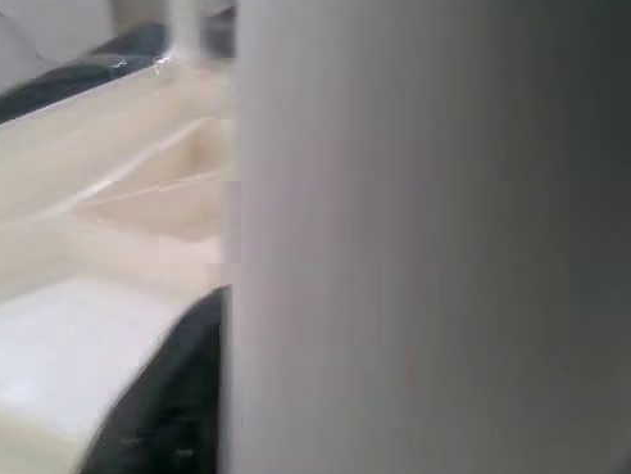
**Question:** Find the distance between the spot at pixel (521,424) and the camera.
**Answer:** Along the camera's viewing axis, the spot at pixel (521,424) is 2.5 in out.

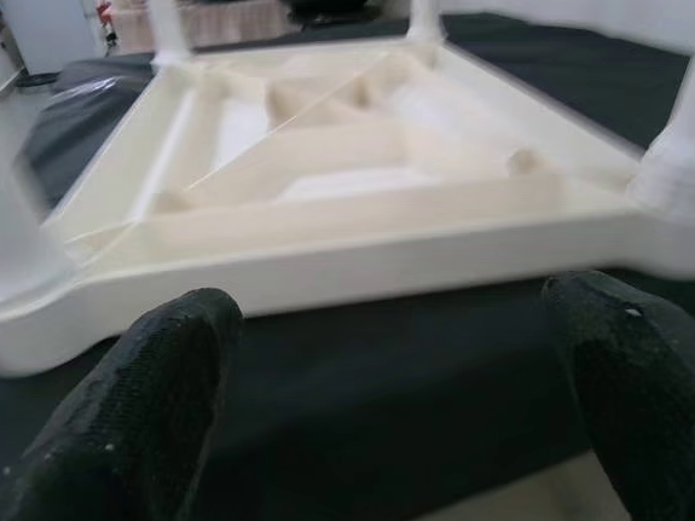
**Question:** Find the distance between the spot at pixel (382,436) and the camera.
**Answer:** Along the camera's viewing axis, the spot at pixel (382,436) is 7.8 in out.

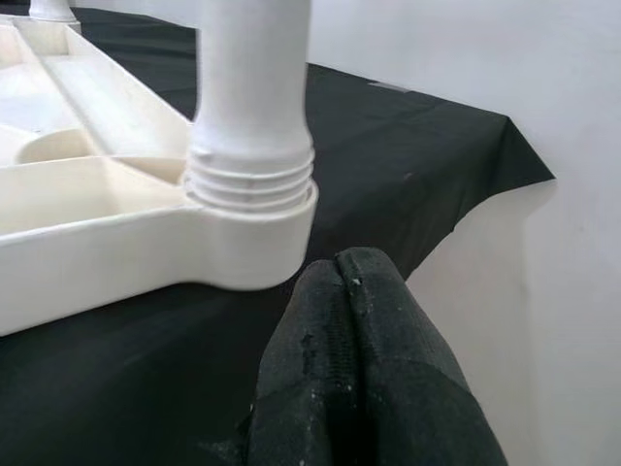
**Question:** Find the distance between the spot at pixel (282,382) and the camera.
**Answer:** Along the camera's viewing axis, the spot at pixel (282,382) is 2.4 in out.

